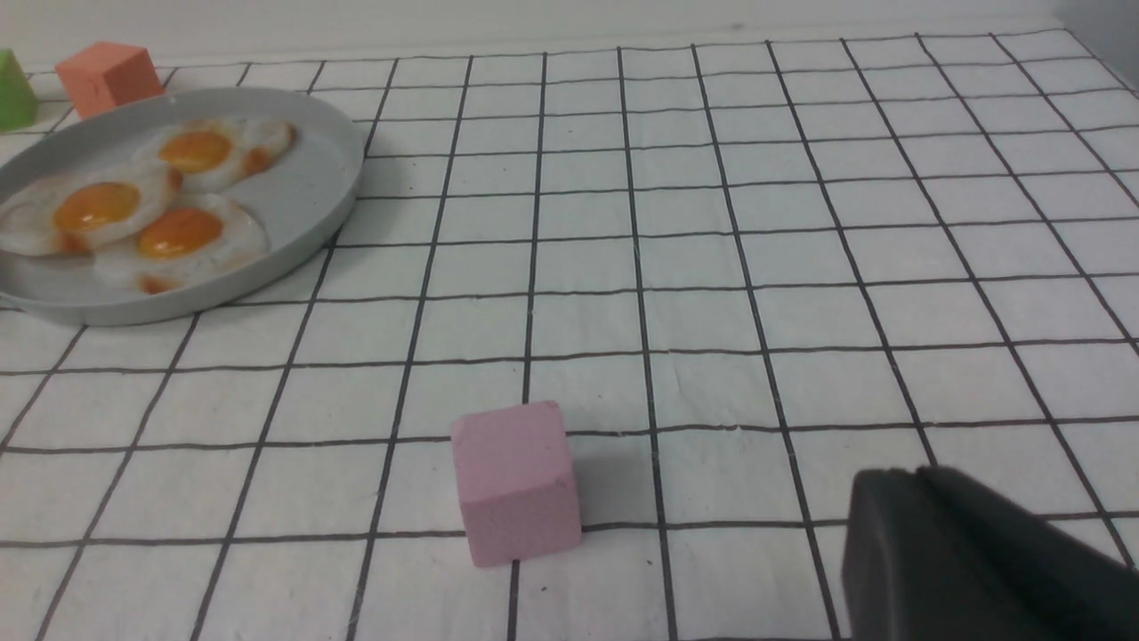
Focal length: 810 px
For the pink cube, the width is 3 centimetres.
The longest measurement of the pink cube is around 5 centimetres.
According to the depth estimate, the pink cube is 24 centimetres from the camera.
